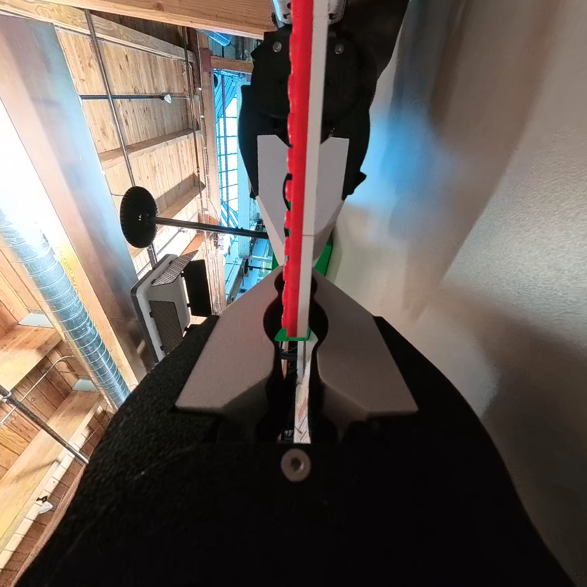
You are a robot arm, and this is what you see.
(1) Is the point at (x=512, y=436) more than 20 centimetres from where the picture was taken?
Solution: no
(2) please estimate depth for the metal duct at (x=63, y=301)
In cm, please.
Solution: 202.0 centimetres
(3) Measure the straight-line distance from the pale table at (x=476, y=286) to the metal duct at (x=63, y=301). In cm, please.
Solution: 274.5 centimetres
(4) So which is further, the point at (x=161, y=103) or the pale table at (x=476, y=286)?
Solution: the point at (x=161, y=103)
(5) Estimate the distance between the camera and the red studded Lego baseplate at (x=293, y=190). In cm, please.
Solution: 7.1 centimetres
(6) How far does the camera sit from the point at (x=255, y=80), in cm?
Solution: 16.4 centimetres
